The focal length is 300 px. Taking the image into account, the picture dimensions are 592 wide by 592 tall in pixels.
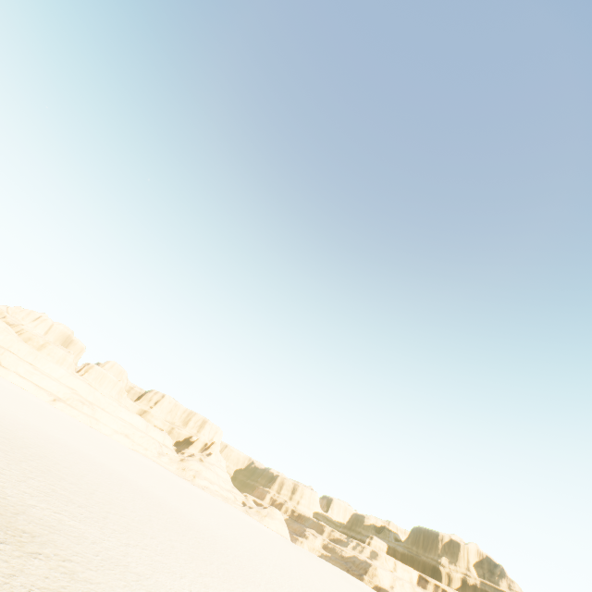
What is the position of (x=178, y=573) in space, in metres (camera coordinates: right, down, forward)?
(-4.50, 10.61, 11.30)

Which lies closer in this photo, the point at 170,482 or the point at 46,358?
the point at 170,482

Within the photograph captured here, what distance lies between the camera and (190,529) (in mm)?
21000

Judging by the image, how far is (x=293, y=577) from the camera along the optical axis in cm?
2619

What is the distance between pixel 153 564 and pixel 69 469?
11.4 metres

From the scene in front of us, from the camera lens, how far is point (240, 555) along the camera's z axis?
22109mm

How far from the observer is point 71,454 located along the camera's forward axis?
23516 millimetres

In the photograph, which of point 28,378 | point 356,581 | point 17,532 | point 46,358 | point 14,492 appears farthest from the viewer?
point 46,358

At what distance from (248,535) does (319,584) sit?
11929 millimetres

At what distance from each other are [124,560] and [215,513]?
40.0 metres

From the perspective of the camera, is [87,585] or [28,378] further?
[28,378]

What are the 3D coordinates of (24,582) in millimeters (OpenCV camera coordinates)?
(-5528, 5830, 6027)

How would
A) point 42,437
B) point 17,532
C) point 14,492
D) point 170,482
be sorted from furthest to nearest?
point 170,482, point 42,437, point 14,492, point 17,532

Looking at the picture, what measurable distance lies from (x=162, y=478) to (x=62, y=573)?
52484 mm

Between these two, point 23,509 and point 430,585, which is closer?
point 23,509

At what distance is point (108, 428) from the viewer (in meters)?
78.9

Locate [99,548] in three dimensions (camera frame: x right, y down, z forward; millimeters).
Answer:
(-6376, 8176, 9602)

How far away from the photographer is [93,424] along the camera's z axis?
75.4 meters

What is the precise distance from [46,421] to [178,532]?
29.7m

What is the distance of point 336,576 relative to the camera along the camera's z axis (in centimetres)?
5575

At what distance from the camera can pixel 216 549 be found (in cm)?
1942

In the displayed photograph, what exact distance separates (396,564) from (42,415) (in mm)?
87073

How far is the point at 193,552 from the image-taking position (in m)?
15.5
